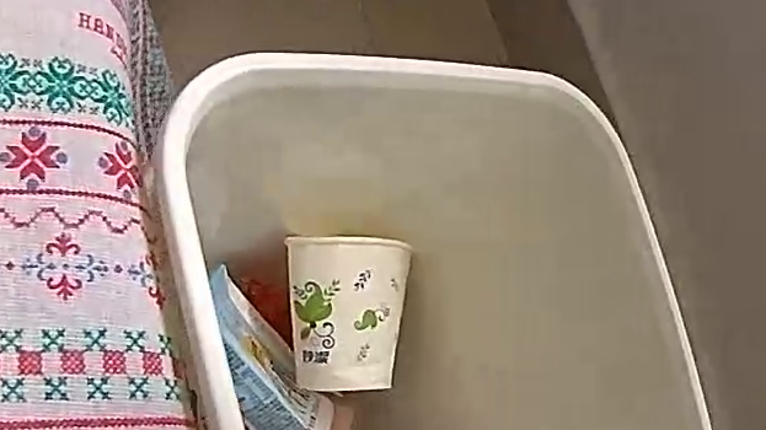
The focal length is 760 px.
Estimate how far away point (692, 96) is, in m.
0.58
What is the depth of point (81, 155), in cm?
20.4
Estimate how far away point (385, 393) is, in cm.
48.1
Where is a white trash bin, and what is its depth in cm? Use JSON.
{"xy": [544, 326], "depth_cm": 37.9}
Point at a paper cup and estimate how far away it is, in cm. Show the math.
Pixel: (346, 281)
Opposite edges: (349, 236), (349, 391)
Size in the image = 391 - 236 = 155 px
Physical size ≈ 8.2 cm
Depth = focal length * physical size / size in the image = 760 * 8.2 / 155 = 40.2 cm
